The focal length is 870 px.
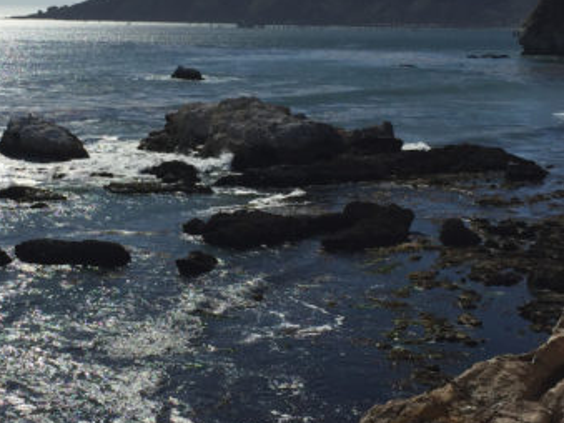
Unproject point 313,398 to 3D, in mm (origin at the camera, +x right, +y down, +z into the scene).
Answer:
(491, 2978, 14195)

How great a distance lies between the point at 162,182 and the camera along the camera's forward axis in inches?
1255

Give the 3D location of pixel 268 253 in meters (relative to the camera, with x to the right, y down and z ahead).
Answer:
(-0.36, 1.09, 22.85)

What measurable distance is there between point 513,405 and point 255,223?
53.3 feet

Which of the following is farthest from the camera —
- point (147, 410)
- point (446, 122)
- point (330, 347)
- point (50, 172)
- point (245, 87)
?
point (245, 87)

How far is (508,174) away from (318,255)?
13439 millimetres

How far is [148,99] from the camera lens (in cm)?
6505

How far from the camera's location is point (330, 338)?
660 inches

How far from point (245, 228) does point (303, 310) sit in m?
5.79

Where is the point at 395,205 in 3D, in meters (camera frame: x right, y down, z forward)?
(3.34, -0.20, 26.10)

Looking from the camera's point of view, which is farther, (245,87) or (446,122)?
(245,87)

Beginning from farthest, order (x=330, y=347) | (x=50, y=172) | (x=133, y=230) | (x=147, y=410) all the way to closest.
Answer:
(x=50, y=172) → (x=133, y=230) → (x=330, y=347) → (x=147, y=410)

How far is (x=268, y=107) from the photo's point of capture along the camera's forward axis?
39.3m

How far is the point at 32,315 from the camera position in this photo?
17779mm

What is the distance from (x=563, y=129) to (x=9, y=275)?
36531 mm

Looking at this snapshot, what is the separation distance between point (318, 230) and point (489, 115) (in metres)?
34.1

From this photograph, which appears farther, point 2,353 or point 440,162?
point 440,162

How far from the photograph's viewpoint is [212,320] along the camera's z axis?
17.7 metres

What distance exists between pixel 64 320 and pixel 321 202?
13.6 m

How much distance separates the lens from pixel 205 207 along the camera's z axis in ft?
93.1

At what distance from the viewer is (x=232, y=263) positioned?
21856 mm

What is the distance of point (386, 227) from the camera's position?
24.3 metres

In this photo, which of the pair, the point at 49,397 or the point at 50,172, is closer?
the point at 49,397
